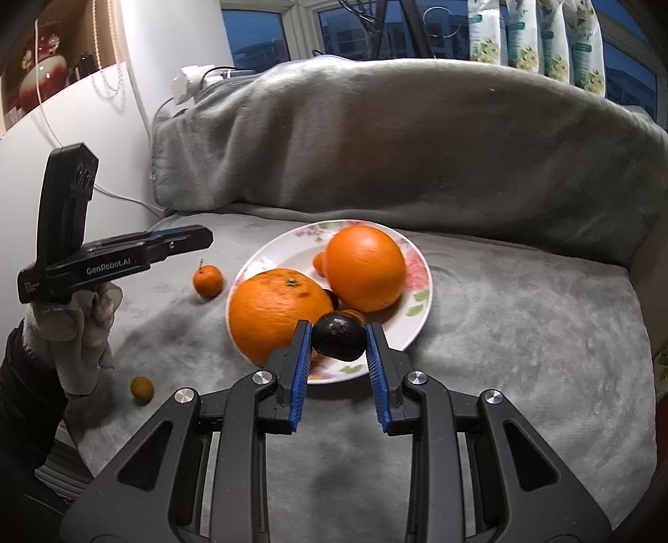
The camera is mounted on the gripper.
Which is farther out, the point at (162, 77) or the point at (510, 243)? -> point at (162, 77)
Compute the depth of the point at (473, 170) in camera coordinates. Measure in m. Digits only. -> 0.222
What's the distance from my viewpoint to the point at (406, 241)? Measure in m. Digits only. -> 0.231
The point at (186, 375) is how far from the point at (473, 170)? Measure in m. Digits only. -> 0.342
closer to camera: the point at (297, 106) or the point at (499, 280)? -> point at (499, 280)
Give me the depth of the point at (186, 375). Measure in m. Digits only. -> 0.192
